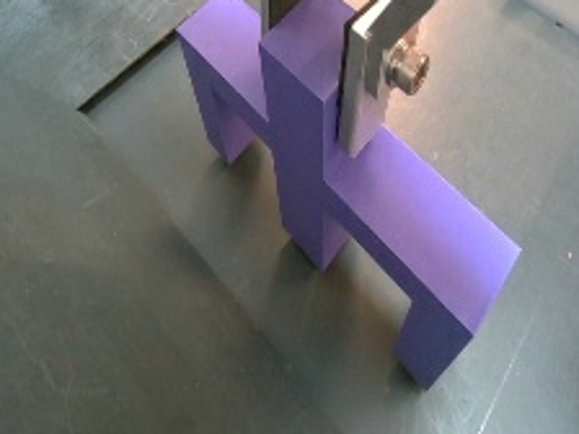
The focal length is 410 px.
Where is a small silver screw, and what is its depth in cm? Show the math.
Pixel: (407, 68)
Opposite edges: (389, 57), (423, 80)
Span in the image = √((423 - 389)² + (80 - 57)²) = 41 px
Actual span ≈ 1.2 cm
Distance = focal length · actual span / span in the image = 410 · 1.2 / 41 = 12.0 cm
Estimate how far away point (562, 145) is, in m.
0.246
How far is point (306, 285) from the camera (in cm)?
21.2
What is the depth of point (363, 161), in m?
0.166
